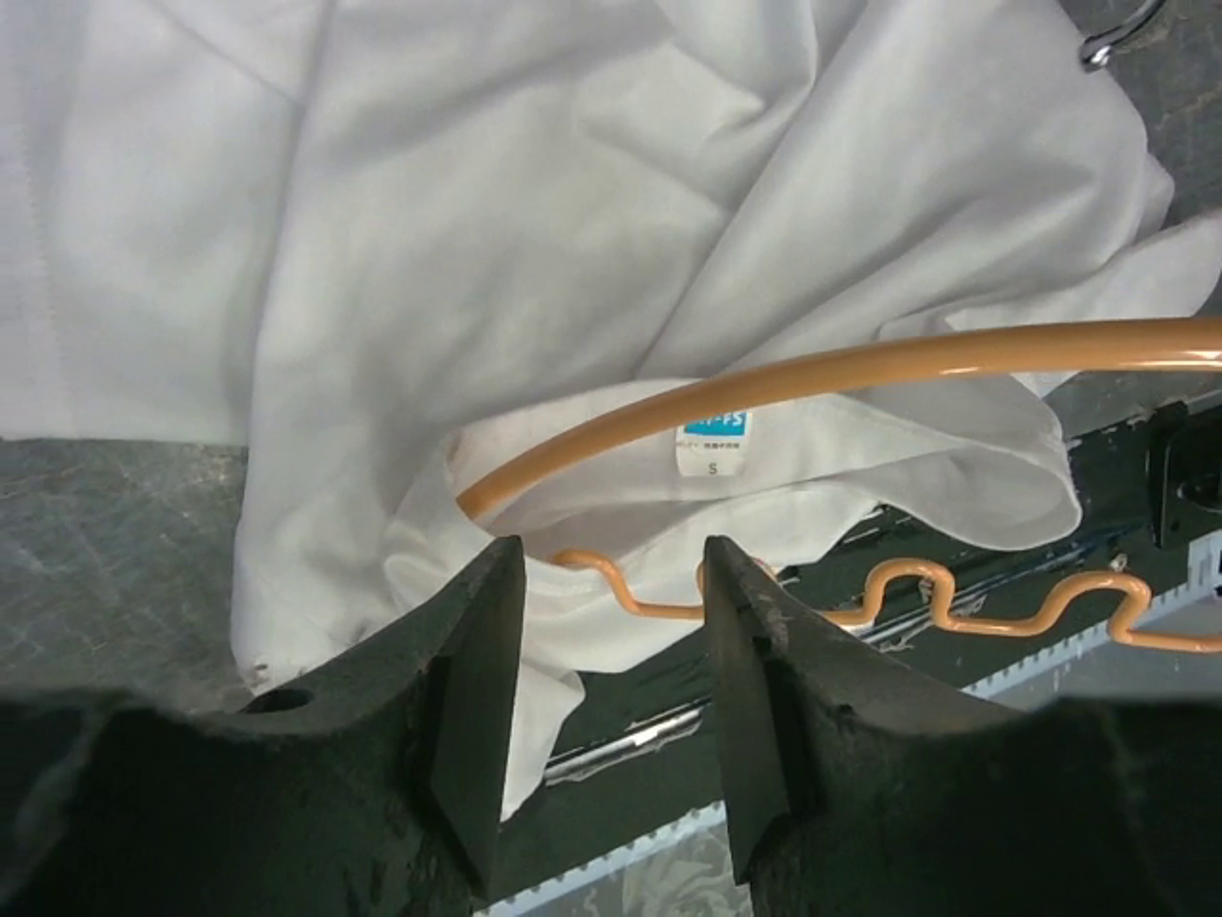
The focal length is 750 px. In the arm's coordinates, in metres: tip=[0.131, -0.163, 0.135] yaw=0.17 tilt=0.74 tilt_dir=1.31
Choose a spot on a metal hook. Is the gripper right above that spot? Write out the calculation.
Metal hook: at (1096, 52)
Spot straight below the gripper: (504, 456)
Offset right in the picture ≈ 0.273 m
Offset up in the picture ≈ 0.154 m
Picture right, in the arm's axes = (cos(yaw), sin(yaw)) = (cos(0.17), sin(0.17)) = (0.986, 0.169)
Picture up, in the arm's axes = (-sin(yaw), cos(yaw)) = (-0.169, 0.986)
Move = offset right * picture right + offset up * picture up = 0.273 * (0.986, 0.169) + 0.154 * (-0.169, 0.986) = (0.243, 0.198) m
Goal = tip + move = (0.131, -0.163) + (0.243, 0.198) = (0.374, 0.035) m
Length of the move = sqrt(0.243^2 + 0.198^2) = 0.313 m
Lined up (within 0.02 m)? 0.313 >= 0.02, so no
